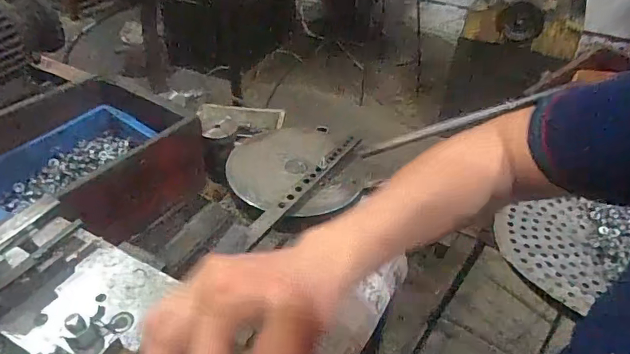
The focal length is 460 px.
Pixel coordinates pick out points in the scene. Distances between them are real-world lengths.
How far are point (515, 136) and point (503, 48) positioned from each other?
1915 mm

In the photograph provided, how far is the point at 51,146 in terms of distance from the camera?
73.0 cm

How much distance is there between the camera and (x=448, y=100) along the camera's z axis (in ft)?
7.929

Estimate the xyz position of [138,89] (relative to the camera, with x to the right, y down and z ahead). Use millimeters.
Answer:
(-304, -151, 786)

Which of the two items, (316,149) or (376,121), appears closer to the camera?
(316,149)

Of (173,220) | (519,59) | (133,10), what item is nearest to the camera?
(173,220)

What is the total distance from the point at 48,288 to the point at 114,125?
1.449 ft

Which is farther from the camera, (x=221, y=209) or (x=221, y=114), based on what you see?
(x=221, y=114)

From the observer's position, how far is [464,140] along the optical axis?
386 millimetres

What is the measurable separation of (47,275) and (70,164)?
0.363 m

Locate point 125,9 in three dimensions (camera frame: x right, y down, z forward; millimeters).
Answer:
(-794, -700, 1908)

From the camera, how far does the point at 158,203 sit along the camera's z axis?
0.763 metres

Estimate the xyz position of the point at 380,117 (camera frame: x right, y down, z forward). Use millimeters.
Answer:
(375, -339, 2610)

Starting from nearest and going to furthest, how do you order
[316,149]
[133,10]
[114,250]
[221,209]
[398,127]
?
[114,250] → [221,209] → [316,149] → [133,10] → [398,127]

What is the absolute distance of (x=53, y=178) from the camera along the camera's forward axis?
2.341 feet

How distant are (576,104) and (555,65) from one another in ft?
6.852

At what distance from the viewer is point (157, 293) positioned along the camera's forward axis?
1.351 feet

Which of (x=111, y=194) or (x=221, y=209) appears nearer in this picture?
(x=221, y=209)

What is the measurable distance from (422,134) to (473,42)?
143.3cm

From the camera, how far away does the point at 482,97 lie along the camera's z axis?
2371 millimetres

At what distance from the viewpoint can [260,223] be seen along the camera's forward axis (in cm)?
54.1

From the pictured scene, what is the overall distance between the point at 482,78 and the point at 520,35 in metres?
0.329

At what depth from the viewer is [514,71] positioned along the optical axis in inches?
86.77
